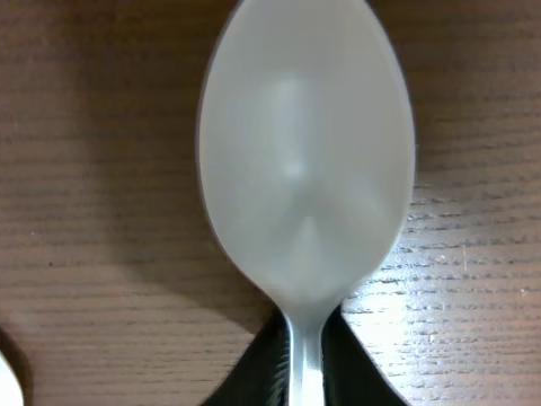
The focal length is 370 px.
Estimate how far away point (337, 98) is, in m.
0.062
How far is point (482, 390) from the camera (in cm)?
10.6
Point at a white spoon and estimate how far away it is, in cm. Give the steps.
Pixel: (307, 125)
Edges: (205, 203), (408, 203)
Size in the image = 408 - 205 = 203 px
Actual size ~ 3.8 cm
Depth = focal length * actual size / size in the image = 370 * 3.8 / 203 = 6.9 cm
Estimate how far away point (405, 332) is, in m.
0.095
